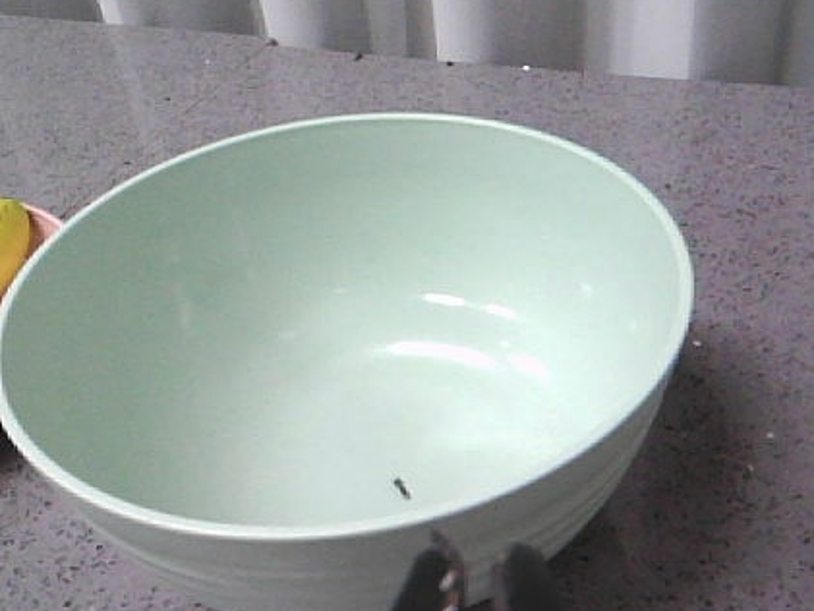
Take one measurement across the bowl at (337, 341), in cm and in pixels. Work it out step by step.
Actual size ≈ 17.4 cm
Opposite edges: (26, 457), (691, 279)
Size in pixels = √((691 − 26)² + (457 − 279)²) = 688 px
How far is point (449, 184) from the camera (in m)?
0.351
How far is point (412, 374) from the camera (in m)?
0.362
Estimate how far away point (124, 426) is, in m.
0.304
